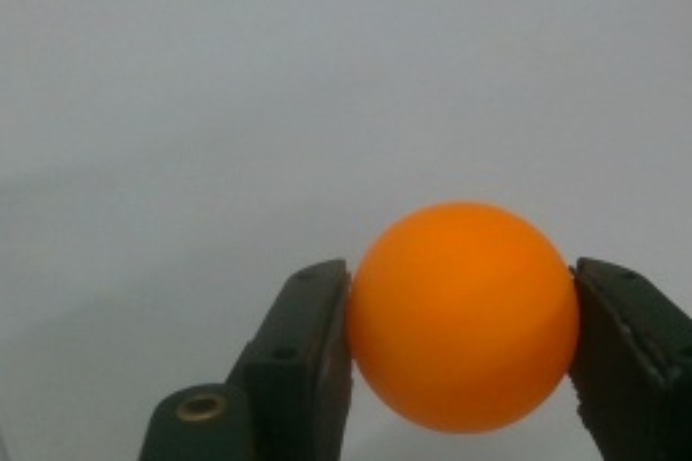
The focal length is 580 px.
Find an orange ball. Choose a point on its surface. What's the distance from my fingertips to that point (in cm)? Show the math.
Where the fingertips would meet: at (458, 304), depth ≈ 11.2 cm
Orange ball: at (462, 309), depth ≈ 8.2 cm
Ahead = object depth − fingertip depth = 8.2 − 11.2 = -3.0 cm
Right of the fingertips ≈ -0.2 cm
Down from the fingertips ≈ -0.1 cm
Distance = √(ahead² + right² + down²) = √((-3.0)² + (-0.2)² + (-0.1)²) = 3.0 cm
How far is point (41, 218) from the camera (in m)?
0.19
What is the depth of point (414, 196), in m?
0.22
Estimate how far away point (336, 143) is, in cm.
22.6
